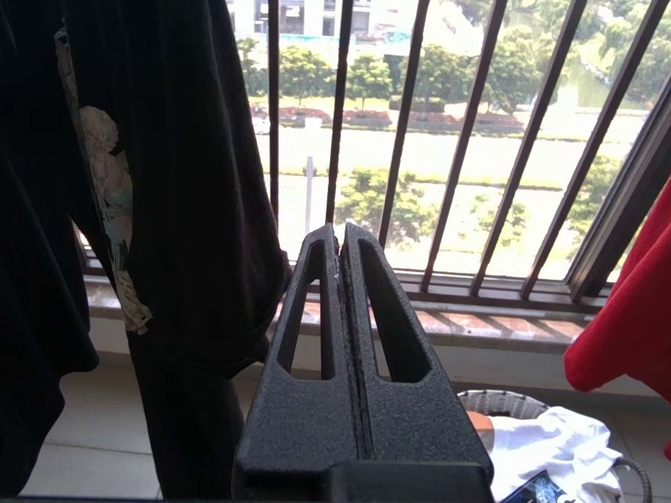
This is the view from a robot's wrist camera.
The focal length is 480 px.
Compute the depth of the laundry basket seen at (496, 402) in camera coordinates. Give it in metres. 1.07
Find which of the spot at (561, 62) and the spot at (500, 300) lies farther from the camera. spot at (500, 300)
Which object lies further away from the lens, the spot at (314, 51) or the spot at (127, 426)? spot at (127, 426)
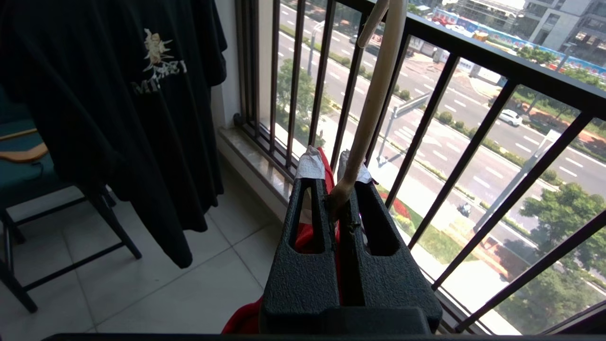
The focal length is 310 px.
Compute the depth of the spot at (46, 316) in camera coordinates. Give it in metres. 1.09
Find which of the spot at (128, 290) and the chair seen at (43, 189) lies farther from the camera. spot at (128, 290)
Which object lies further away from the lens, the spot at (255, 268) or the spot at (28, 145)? spot at (255, 268)
